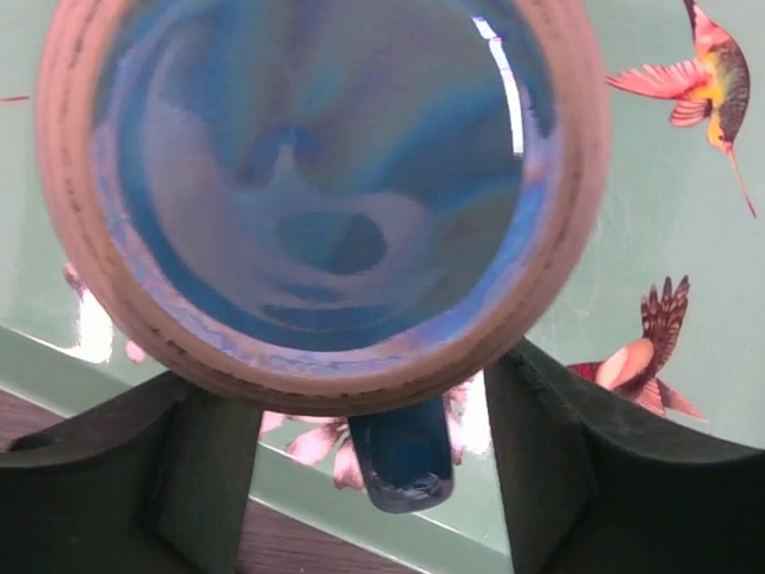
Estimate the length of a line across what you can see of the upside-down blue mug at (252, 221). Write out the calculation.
Real span ~ 7.4 cm
Edges: (53, 221), (593, 221)
Apparent span = 593 - 53 = 540 px
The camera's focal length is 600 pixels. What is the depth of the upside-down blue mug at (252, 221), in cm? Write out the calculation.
Distance = focal length * real span / apparent span = 600 * 7.4 / 540 = 8.2 cm
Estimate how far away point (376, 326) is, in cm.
8.6
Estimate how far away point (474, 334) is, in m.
0.088
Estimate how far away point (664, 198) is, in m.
0.205
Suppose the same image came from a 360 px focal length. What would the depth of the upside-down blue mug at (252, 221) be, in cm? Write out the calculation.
Distance = focal length * real span / apparent span = 360 * 7.4 / 540 = 4.9 cm
